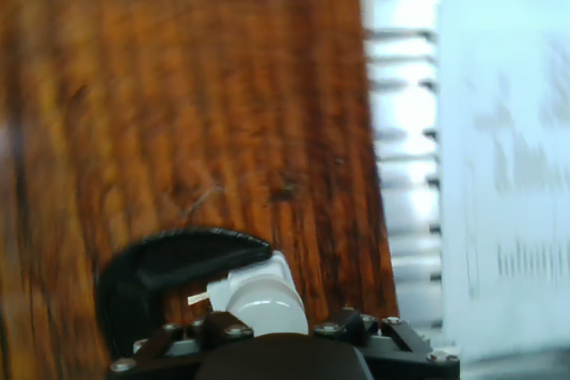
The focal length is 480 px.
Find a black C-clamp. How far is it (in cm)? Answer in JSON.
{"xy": [178, 256], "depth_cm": 36.1}
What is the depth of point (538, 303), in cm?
39.0
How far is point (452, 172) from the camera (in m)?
0.38
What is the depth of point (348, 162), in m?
0.38
